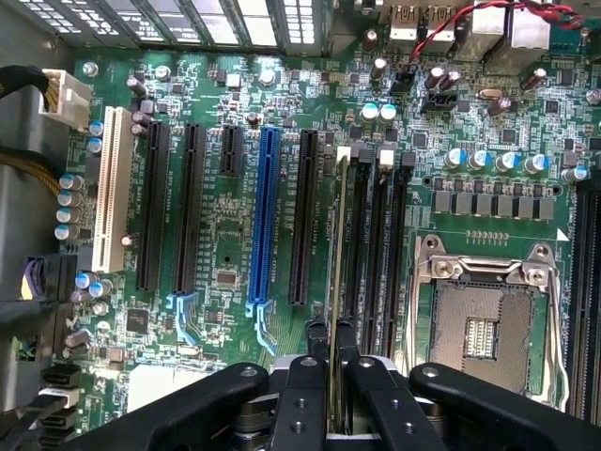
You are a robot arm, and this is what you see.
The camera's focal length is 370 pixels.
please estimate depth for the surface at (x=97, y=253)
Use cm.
18.8 cm
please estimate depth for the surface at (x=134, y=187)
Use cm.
20.2 cm
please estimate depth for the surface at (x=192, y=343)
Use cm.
18.2 cm
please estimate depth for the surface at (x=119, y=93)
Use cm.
20.4 cm
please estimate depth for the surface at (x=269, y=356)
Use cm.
19.7 cm
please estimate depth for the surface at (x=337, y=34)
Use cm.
19.6 cm
